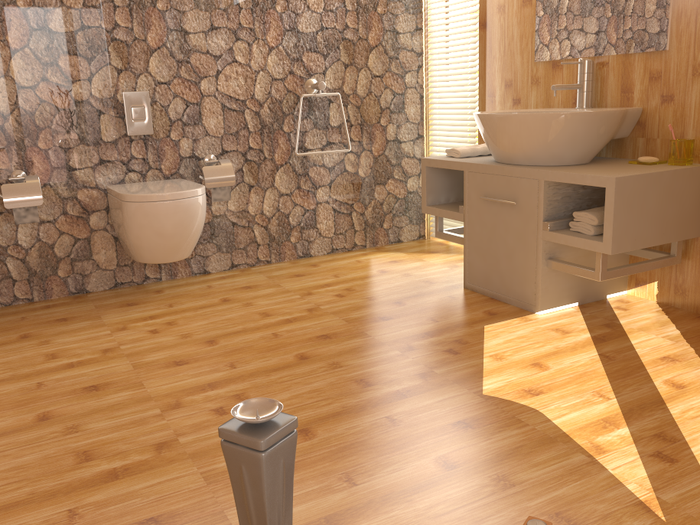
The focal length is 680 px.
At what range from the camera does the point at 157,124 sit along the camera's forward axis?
3.25m

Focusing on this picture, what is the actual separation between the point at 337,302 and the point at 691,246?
4.67 ft

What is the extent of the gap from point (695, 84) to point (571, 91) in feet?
1.96

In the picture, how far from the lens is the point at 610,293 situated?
2.86 metres

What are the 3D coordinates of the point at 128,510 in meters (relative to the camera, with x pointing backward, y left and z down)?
(-1.50, 0.49, 0.55)

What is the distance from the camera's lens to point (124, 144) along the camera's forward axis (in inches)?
126

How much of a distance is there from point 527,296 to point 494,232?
309 mm

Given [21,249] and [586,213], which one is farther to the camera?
[21,249]

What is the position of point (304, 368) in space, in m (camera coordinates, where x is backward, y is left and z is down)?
(-2.25, 0.15, 0.35)

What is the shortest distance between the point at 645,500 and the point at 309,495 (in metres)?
0.73

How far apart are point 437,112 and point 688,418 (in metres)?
2.58

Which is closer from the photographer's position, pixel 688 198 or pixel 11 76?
pixel 688 198

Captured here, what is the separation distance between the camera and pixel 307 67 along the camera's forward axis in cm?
356

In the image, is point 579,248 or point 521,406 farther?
point 579,248

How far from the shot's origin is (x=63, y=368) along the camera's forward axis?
7.66 feet

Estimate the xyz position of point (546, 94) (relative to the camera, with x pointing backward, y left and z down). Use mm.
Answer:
(-3153, -907, -775)

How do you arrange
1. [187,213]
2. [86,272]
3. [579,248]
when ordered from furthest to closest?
1. [86,272]
2. [187,213]
3. [579,248]

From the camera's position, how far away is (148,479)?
1620 millimetres

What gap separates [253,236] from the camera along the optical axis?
3.60 meters

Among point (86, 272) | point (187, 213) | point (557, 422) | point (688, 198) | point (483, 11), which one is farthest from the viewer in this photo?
point (483, 11)

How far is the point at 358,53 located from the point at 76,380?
2312 mm

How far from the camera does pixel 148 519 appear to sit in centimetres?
146

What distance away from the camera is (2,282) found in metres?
3.05
